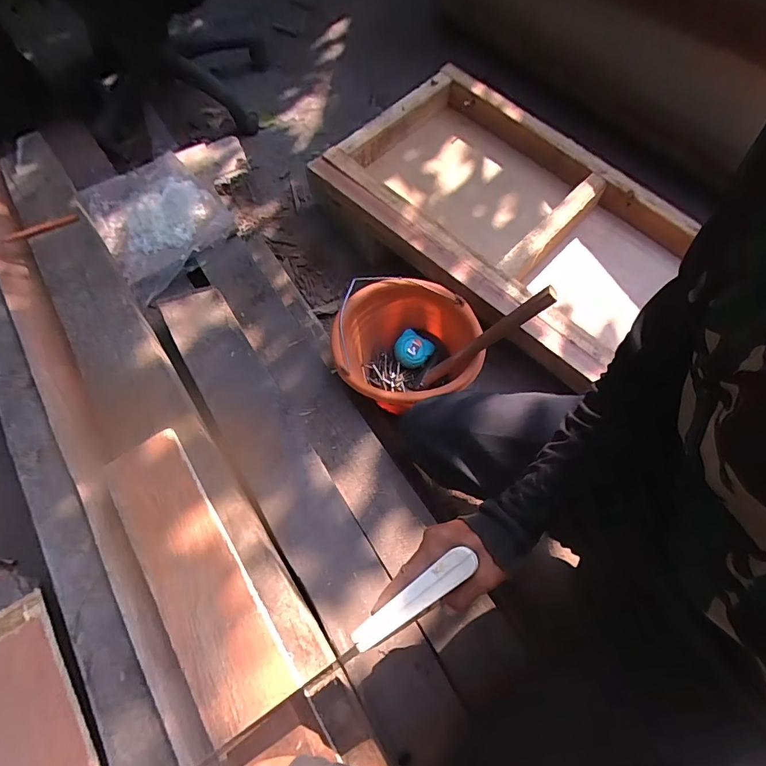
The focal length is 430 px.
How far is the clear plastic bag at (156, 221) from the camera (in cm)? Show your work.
Endpoints: (82, 190), (150, 305)
Actual size ≈ 28.6 cm
Size in pixels = √((150 − 82)² + (305 − 190)²) = 134 px
Depth = focal length × actual size ÷ size in pixels = 430 × 28.6 ÷ 134 = 91.8 cm
